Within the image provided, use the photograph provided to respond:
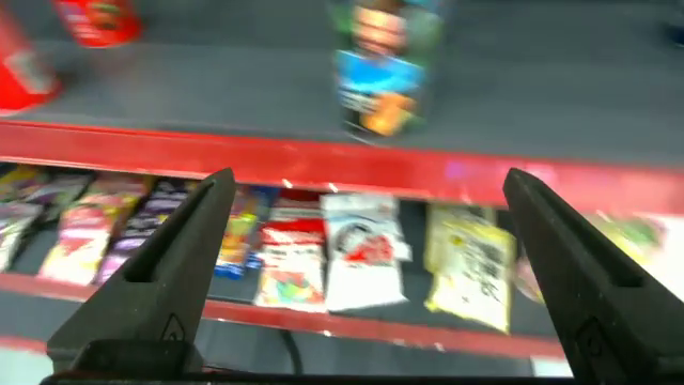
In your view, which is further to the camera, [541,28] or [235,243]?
[235,243]

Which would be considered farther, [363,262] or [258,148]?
[363,262]

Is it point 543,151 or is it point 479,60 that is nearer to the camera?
point 543,151

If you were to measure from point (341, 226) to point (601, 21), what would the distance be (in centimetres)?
48.0

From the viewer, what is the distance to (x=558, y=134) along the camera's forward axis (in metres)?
0.290

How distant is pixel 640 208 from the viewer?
0.939 ft

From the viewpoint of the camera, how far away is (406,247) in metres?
0.677

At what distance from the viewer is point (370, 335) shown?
631mm

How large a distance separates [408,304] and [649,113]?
17.36 inches

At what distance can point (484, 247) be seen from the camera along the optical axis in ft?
2.209

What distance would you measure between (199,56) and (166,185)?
0.490 m

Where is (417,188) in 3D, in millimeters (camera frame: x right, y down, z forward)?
(62, -4, 294)

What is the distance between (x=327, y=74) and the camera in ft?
1.166

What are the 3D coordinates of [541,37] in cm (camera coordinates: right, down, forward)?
(22.1, -17.4, 39.5)

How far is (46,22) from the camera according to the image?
1.583 feet

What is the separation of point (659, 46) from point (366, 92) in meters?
0.356

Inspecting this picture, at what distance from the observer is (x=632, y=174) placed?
0.893ft

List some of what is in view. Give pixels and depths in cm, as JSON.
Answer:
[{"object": "green can", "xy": [385, 64], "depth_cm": 23.0}]
